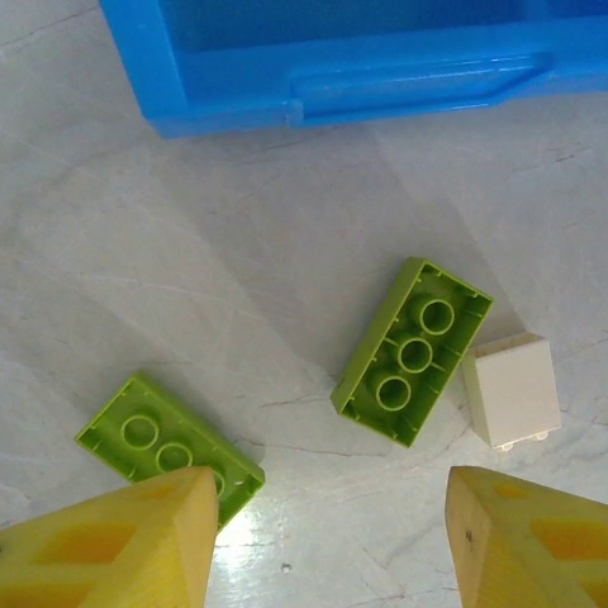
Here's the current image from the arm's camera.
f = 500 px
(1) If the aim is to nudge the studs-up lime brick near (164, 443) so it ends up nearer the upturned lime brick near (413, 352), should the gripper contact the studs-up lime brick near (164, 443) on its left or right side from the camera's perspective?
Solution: left
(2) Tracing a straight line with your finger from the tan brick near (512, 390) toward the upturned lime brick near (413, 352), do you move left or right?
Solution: left
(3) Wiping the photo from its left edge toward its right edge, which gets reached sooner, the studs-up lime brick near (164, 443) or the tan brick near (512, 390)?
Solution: the studs-up lime brick
